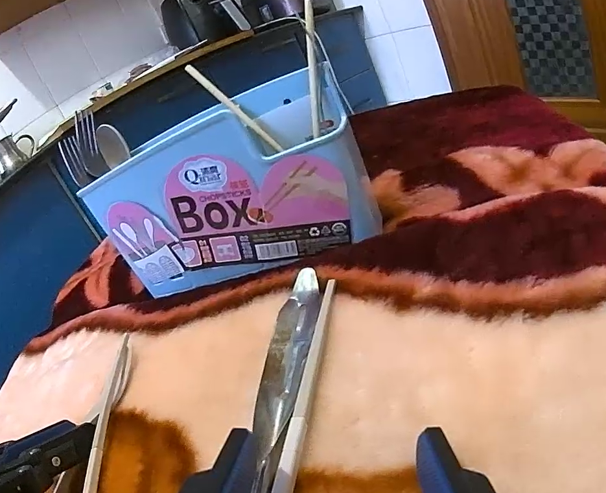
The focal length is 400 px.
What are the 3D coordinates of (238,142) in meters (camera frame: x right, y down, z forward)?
(-0.036, -0.059, 0.217)

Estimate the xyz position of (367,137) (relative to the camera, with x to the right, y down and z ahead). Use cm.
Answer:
(6.6, -11.9, 41.3)

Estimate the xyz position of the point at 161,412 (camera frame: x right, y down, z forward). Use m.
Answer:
(-0.075, 0.082, 0.184)

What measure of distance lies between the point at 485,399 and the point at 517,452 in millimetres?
24

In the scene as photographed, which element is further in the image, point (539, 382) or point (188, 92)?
point (188, 92)

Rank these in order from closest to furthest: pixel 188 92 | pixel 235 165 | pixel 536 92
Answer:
pixel 235 165 < pixel 188 92 < pixel 536 92

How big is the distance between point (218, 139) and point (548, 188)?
0.21 metres

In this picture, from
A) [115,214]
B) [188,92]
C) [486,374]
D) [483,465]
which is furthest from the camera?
[188,92]

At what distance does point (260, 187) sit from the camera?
0.757ft

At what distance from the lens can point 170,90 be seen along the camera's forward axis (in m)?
0.88

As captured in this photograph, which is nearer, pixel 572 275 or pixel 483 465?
pixel 483 465

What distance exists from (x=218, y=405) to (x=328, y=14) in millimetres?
1436

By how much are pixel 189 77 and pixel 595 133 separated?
1279 millimetres

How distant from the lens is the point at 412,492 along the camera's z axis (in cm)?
10.3

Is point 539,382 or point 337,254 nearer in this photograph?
point 539,382

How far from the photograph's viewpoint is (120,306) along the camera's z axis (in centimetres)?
31.2

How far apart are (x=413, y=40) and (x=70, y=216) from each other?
130.0 centimetres

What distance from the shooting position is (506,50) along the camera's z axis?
1.10 meters

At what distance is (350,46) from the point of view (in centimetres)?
138.8

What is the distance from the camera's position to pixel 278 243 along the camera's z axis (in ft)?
0.82

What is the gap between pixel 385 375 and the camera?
0.485 ft

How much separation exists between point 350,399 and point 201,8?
4.425 feet

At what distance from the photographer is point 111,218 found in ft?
0.87
